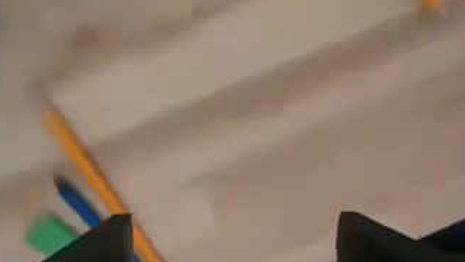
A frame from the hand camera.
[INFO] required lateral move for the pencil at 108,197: Left
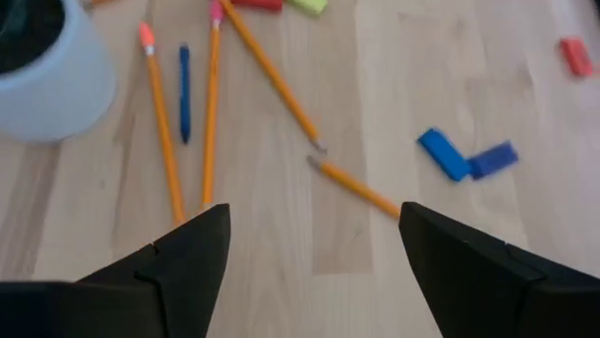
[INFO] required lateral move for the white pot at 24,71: Left
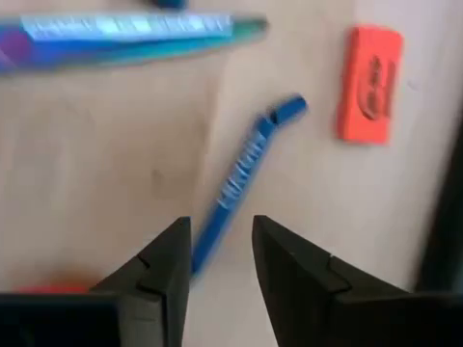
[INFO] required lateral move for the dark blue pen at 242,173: Right
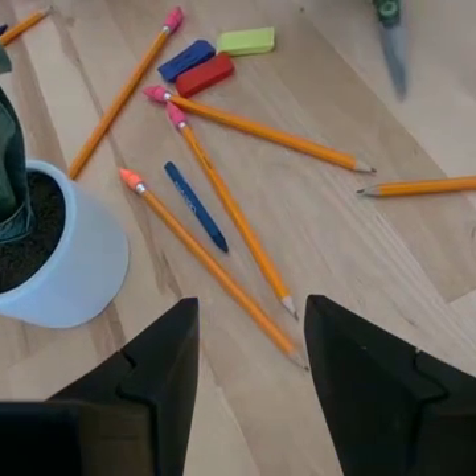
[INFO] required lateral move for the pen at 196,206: Left
